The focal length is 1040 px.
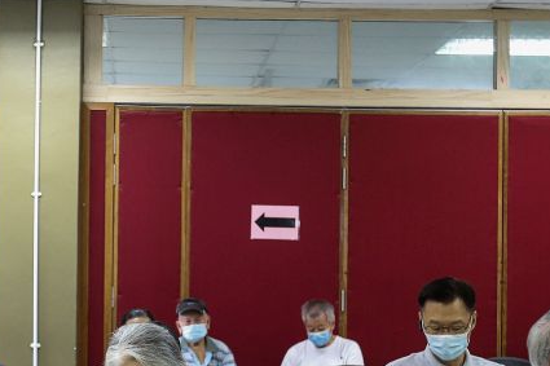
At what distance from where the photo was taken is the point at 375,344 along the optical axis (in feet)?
24.7

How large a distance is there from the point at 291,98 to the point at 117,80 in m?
1.26

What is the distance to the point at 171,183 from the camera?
748 centimetres

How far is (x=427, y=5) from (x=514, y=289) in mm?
2118

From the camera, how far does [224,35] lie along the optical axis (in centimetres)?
759

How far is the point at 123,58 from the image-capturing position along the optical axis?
7509mm

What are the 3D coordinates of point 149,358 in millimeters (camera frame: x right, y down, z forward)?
(-364, 512, 2979)

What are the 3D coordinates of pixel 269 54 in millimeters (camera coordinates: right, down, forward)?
(-47, -927, 7680)

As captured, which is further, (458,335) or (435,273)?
(435,273)

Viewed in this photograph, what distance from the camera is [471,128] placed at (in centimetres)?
776

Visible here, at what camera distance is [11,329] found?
23.0ft

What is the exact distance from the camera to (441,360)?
399 centimetres

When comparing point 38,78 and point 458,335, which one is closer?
point 458,335

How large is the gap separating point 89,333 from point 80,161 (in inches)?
48.6

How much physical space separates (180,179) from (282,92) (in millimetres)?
962

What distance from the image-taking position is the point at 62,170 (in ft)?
23.5

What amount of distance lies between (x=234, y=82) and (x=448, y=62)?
156cm

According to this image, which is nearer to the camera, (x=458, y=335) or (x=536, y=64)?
(x=458, y=335)

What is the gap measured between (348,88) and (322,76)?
0.21m

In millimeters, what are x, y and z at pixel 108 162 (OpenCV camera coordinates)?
(-1200, -153, 7416)

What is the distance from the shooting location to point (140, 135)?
746 cm
